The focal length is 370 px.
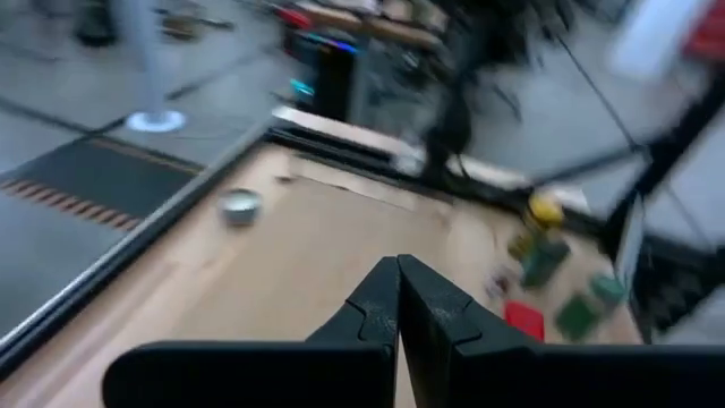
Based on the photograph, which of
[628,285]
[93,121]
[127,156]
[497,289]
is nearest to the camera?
[497,289]

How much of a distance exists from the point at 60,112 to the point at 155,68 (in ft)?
2.323

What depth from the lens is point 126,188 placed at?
1779 mm

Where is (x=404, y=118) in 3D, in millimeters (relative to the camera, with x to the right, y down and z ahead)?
(306, -676, 2793)

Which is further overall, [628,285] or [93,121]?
[93,121]

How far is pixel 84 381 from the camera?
1.227 ft

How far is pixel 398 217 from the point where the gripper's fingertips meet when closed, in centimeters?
55.4

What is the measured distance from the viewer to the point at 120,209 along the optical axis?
1661mm

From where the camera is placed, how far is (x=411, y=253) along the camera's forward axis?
595 mm

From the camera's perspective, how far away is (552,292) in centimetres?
57.5

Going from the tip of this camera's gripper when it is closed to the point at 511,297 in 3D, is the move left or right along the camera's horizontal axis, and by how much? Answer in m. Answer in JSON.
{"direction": "right", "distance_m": 0.213}

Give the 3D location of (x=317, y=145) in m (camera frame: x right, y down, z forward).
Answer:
(-0.100, -0.132, 0.785)

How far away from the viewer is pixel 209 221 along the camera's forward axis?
0.579 meters

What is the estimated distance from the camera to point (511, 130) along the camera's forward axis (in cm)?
277.6

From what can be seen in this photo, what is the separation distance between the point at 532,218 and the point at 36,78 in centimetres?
333.6

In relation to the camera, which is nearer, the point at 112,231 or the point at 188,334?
the point at 188,334

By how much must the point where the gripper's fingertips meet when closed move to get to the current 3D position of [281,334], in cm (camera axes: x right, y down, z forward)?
(-11.2, 13.7, 33.9)

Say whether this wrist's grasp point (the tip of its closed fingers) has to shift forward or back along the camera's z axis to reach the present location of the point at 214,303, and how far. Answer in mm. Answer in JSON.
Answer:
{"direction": "forward", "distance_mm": 358}

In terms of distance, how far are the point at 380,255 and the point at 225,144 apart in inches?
75.69

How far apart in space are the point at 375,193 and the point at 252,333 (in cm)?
35.5

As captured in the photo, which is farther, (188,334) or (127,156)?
(127,156)

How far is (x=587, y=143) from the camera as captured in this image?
109.49 inches

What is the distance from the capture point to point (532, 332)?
40.7 centimetres

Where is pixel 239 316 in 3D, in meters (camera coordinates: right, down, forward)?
(-0.157, 0.137, 0.459)

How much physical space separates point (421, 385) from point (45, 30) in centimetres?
454.7

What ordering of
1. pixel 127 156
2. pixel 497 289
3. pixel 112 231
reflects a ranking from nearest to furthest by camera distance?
pixel 497 289 → pixel 112 231 → pixel 127 156

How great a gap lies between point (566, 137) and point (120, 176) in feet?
9.830
